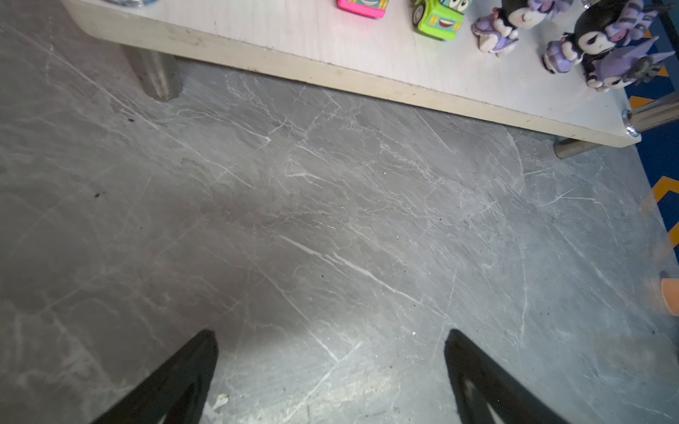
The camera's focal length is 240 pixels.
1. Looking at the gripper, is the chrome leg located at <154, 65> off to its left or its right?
The chrome leg located at <154, 65>? left.
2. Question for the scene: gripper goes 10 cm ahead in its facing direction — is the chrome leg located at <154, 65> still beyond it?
nope
